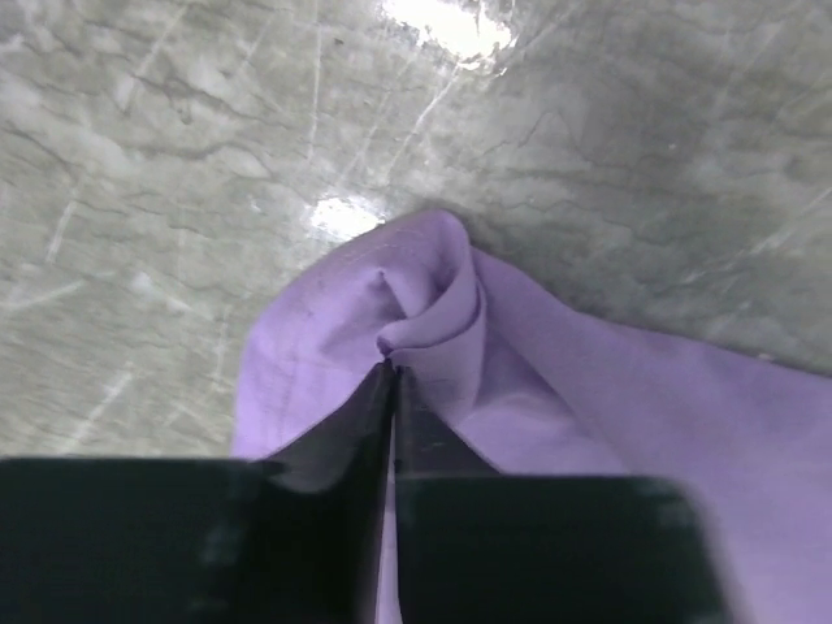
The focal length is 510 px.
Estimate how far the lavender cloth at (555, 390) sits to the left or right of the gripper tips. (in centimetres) 5.0 to the right
